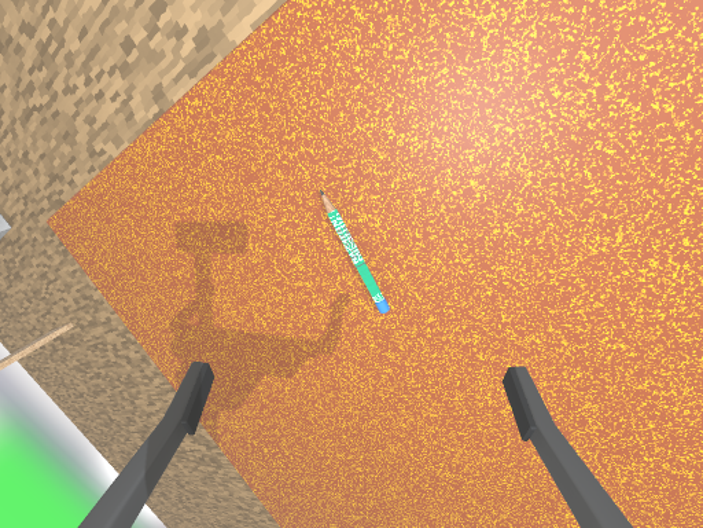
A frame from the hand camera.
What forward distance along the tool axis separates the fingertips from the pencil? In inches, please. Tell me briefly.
Around 6.2 inches forward.

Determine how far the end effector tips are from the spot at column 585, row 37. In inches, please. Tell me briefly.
About 7.9 inches.

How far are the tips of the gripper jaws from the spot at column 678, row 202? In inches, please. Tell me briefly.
Estimated at 8.1 inches.

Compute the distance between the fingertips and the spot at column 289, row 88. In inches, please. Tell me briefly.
Looks like 8.5 inches.

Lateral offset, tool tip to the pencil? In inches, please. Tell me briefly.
Should be 0.1 inches to the left.

